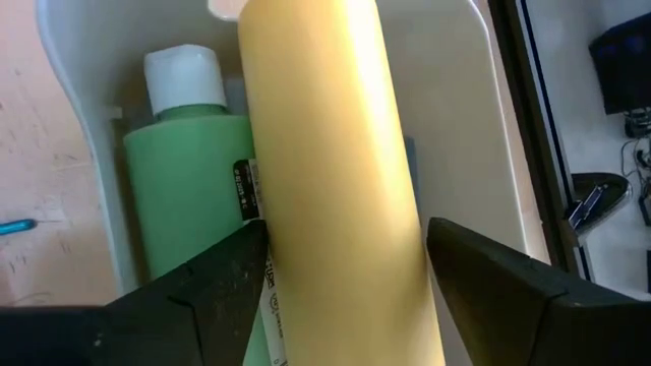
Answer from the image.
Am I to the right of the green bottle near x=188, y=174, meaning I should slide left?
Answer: yes
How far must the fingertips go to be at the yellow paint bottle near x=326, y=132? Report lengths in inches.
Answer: 1.5 in
